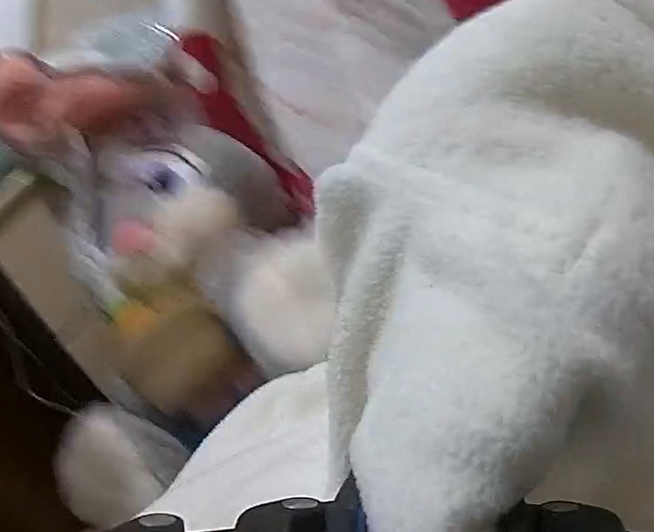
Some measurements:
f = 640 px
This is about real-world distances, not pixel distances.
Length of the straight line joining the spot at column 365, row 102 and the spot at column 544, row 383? approximately 15.1 in
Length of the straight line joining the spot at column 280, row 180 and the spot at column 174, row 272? approximately 4.6 in
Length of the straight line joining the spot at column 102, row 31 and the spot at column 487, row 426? approximately 29.1 in
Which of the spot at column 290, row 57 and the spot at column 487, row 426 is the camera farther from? the spot at column 290, row 57
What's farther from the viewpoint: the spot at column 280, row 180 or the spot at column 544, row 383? the spot at column 280, row 180
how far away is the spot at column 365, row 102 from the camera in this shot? approximately 18.0 in
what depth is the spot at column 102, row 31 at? approximately 27.6 in
